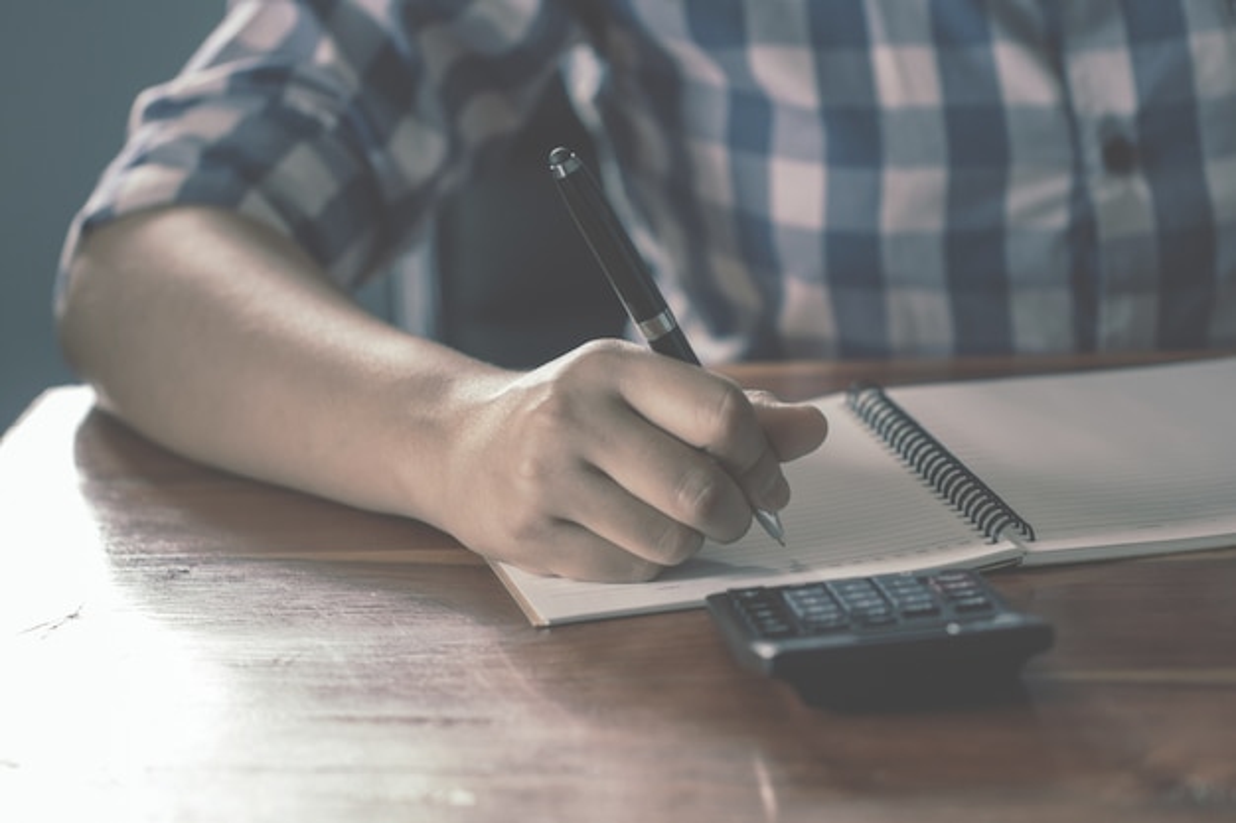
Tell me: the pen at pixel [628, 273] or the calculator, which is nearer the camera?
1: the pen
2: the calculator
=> 2
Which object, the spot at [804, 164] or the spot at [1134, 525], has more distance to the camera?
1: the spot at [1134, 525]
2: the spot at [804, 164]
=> 2
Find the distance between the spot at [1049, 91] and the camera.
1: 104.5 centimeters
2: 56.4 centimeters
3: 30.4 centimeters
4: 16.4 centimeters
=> 1
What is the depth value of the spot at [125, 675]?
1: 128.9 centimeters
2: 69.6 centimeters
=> 2
